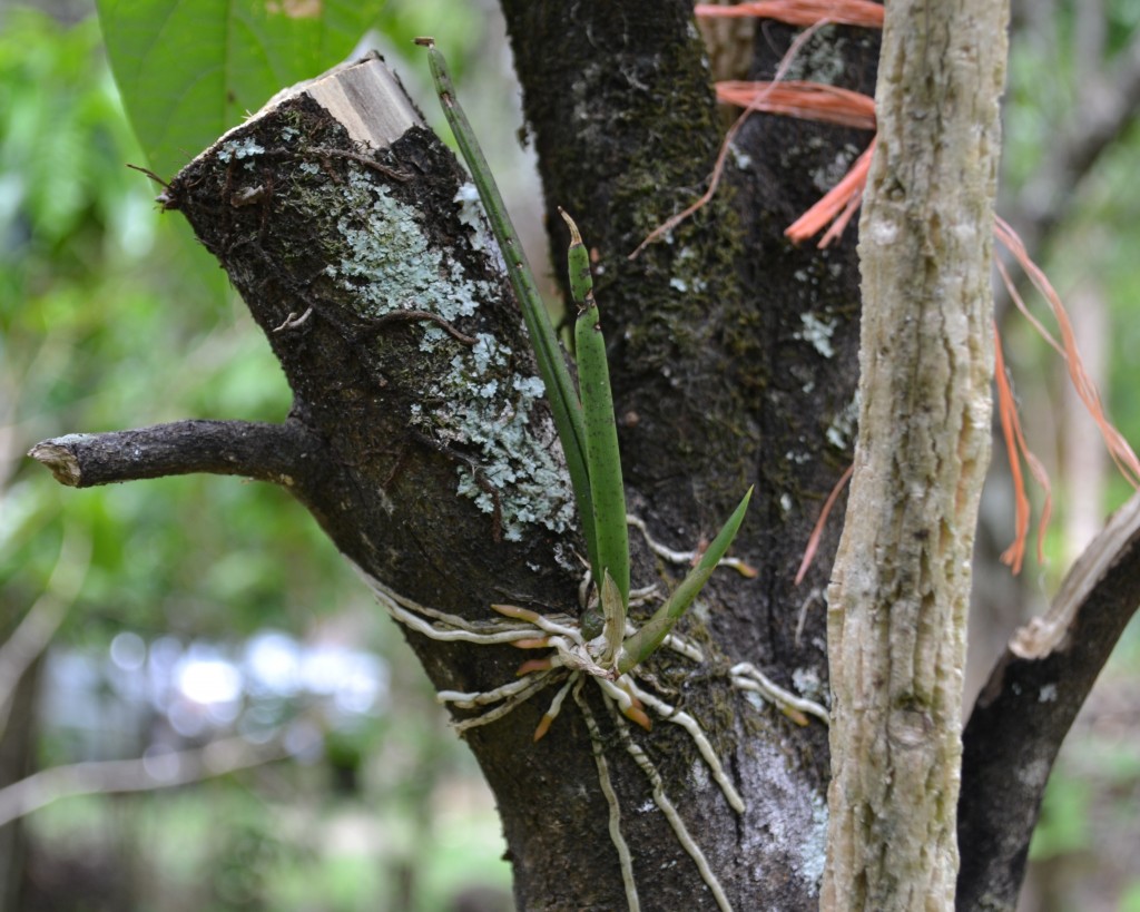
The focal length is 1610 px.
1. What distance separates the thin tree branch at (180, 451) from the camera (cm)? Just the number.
45.1
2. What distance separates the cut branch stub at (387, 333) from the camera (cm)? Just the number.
46.5
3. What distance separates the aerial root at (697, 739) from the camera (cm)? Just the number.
48.4
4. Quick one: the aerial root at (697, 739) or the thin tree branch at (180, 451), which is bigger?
thin tree branch
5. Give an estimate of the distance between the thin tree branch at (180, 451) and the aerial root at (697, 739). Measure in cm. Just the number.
17.4
